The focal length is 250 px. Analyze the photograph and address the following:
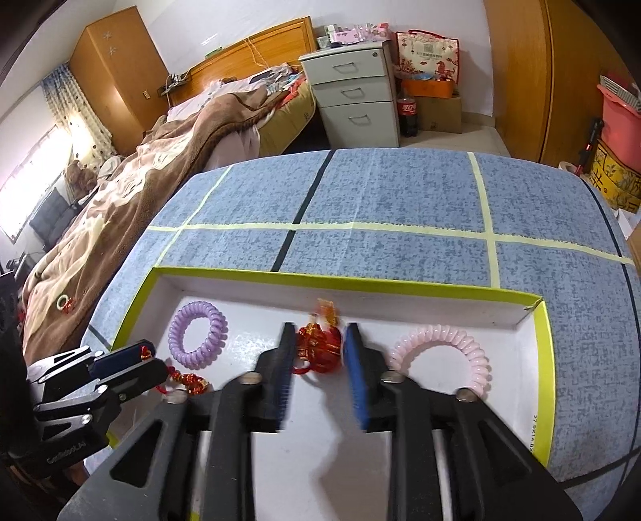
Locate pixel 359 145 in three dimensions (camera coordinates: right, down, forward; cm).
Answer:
(21.4, -65.7, 118.1)

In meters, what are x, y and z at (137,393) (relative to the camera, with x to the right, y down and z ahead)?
(-0.110, 0.076, 0.105)

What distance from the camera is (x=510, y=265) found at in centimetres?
12.7

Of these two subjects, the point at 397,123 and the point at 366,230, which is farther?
the point at 397,123

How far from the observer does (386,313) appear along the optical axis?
0.127 m

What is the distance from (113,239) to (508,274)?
29.68 inches

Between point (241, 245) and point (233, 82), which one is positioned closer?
point (241, 245)

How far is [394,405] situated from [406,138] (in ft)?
4.587

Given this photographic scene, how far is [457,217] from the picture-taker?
0.528ft

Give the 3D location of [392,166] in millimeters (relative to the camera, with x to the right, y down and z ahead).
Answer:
(70, -97, 212)

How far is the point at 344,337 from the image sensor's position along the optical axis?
0.113 metres

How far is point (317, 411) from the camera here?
0.114m

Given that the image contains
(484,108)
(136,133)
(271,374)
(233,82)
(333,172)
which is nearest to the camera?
(271,374)

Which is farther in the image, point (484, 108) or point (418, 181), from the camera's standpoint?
point (484, 108)

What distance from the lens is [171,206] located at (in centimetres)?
31.1

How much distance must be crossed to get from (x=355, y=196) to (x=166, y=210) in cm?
27.9

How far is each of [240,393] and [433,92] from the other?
1.466 meters

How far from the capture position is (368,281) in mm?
118

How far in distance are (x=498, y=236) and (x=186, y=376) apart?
9.17 inches

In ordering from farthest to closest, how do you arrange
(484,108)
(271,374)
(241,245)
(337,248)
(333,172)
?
(484,108)
(333,172)
(241,245)
(337,248)
(271,374)

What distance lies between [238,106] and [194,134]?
0.321 meters

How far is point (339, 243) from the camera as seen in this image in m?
0.179

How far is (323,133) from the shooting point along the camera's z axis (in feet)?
3.996
